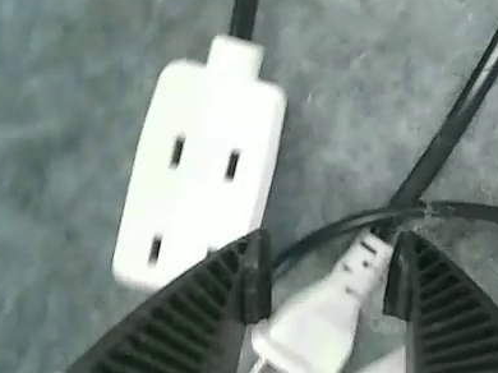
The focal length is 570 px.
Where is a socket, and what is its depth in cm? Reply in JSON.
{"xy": [199, 179], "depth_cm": 12.5}
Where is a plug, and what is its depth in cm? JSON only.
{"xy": [310, 335], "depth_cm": 13.7}
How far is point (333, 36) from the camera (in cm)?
13.5
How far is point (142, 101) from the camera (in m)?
0.14
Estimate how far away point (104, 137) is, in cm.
14.2
